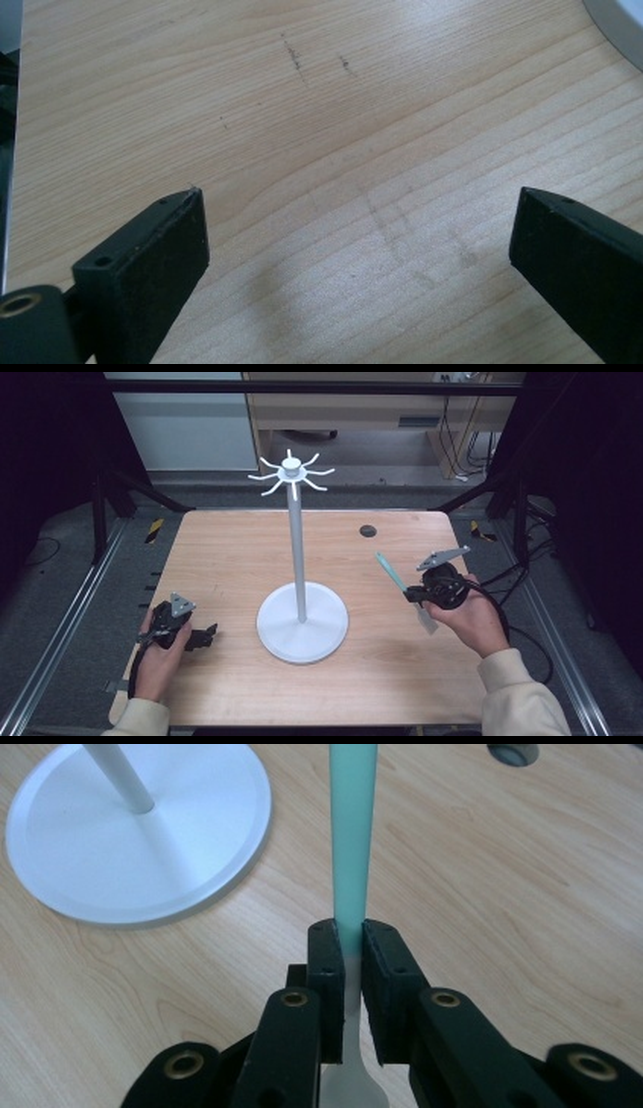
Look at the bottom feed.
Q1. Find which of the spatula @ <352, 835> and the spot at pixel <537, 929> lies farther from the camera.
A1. The more distant is the spot at pixel <537, 929>.

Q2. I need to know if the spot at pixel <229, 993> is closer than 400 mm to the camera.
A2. Yes

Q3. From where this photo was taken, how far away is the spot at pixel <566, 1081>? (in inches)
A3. The camera is 2.1 in from the spot at pixel <566, 1081>.

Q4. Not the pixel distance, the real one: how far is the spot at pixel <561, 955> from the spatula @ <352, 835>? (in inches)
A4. Straight line: 9.3 in.

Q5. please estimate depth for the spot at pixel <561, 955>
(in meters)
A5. About 0.242 m.

